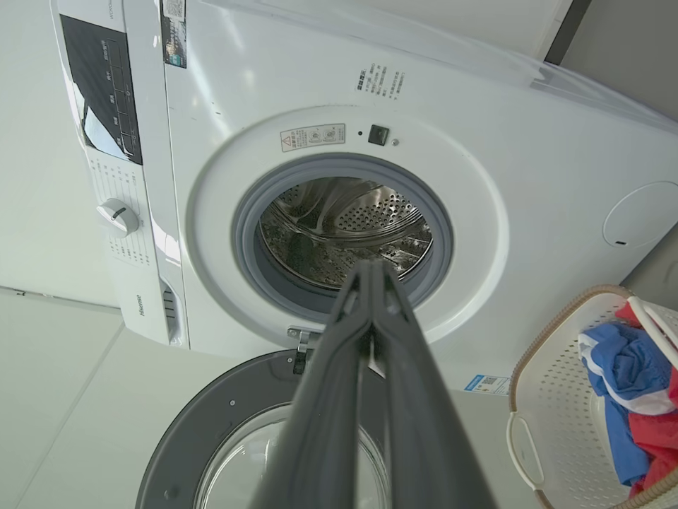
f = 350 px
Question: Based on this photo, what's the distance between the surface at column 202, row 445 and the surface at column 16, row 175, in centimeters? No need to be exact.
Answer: Just about 115 centimeters.

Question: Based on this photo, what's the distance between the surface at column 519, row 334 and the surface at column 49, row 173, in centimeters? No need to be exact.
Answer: Just about 141 centimeters.

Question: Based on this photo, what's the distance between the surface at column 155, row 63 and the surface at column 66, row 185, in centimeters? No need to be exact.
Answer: Just about 105 centimeters.

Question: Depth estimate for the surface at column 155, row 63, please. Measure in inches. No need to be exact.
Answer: I'd estimate 15 inches.

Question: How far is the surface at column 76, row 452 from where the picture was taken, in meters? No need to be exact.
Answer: It's 1.08 meters away.

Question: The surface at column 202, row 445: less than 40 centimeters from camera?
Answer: no

